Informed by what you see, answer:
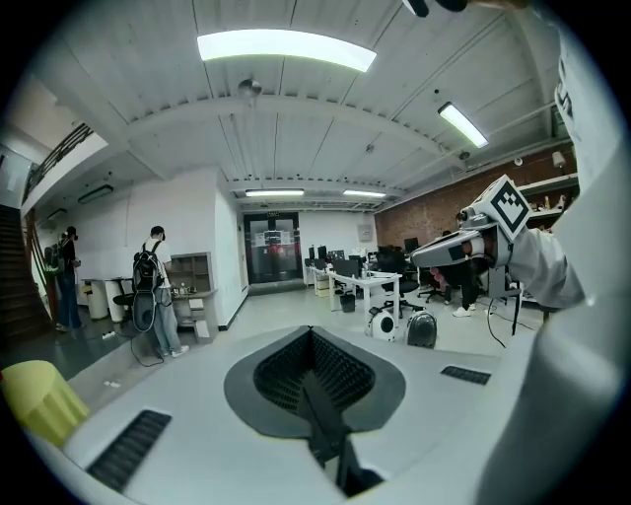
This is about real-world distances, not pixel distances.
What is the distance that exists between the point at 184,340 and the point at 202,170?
9.118ft

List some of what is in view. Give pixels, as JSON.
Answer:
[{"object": "black strap", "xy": [321, 425]}]

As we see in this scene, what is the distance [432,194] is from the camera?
3225mm

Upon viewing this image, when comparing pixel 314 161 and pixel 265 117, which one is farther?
pixel 314 161

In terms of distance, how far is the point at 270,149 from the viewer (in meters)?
2.063

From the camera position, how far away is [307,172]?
2.940m

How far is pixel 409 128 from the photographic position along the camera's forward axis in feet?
5.296

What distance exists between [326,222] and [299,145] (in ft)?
10.740

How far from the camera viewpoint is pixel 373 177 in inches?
128.41

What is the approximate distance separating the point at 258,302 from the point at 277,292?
3.111ft

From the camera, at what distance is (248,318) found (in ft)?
8.653

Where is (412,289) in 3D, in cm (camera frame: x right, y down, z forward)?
(158.4, 58.7, 206.6)

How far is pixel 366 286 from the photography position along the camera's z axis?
5.419 ft

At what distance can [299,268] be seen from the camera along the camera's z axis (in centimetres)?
506.5

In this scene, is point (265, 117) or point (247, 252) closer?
point (265, 117)

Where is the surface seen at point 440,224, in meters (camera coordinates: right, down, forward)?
(3.275, -0.724, 3.103)

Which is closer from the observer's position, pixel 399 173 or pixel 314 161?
pixel 314 161

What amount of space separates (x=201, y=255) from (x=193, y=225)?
0.530 m
